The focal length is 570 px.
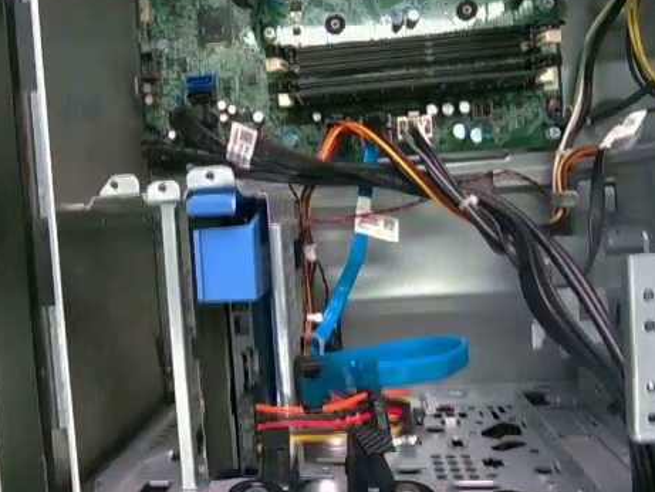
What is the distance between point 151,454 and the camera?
0.248 m

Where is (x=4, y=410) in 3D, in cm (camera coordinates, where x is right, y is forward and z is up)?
(-11.4, 19.1, -5.8)

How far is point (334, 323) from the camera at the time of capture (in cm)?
28.5

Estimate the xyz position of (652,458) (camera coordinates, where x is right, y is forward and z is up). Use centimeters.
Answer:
(11.6, 21.1, -7.6)

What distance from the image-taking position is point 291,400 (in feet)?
0.700

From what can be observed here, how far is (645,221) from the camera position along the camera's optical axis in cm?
24.4

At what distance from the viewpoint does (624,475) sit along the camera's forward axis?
247mm

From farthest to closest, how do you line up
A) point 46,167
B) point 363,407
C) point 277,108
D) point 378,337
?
point 378,337 > point 277,108 > point 363,407 > point 46,167

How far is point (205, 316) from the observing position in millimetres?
206

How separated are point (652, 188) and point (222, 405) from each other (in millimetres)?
192

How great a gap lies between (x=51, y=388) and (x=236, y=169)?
0.438 ft

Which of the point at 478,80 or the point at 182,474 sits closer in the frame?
the point at 182,474

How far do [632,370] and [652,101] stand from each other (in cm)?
20.5

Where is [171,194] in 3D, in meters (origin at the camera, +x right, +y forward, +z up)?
(-0.056, 0.198, 0.019)

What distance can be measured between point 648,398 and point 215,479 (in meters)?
0.152

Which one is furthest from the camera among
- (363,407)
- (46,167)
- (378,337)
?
(378,337)

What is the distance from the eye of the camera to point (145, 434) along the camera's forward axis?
277mm

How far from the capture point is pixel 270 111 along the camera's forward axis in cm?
33.4

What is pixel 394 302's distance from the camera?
0.357m

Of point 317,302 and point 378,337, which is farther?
point 378,337

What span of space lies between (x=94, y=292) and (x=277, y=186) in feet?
0.345

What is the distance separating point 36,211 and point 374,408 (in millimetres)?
142

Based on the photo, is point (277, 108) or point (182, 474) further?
point (277, 108)
